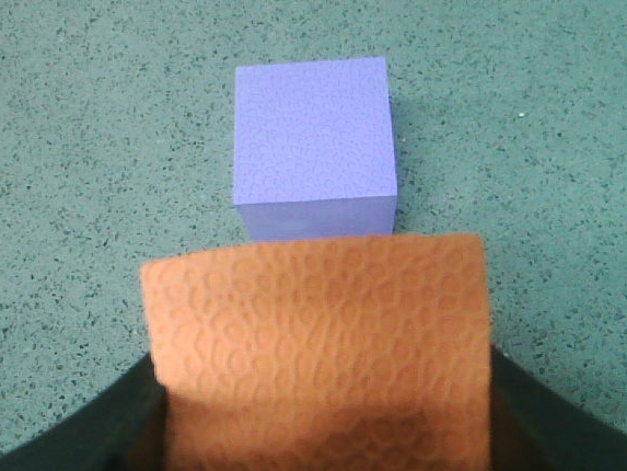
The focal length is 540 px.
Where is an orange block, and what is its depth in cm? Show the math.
Pixel: (324, 364)
Edges: (163, 385), (489, 379)
Size in the image = √((489 − 163)² + (385 − 379)²) = 326 px
Physical size ≈ 5.4 cm
Distance from the camera = focal length × physical size / size in the image = 540 × 5.4 / 326 = 8.9 cm
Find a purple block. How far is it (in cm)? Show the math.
Pixel: (314, 136)
Edges: (235, 153), (393, 145)
Size in the image = √((393 − 235)² + (153 − 145)²) = 158 px
Physical size ≈ 5.9 cm
Distance from the camera = focal length × physical size / size in the image = 540 × 5.9 / 158 = 20.2 cm
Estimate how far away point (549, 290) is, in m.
0.234
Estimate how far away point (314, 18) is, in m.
0.296
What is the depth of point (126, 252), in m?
0.255
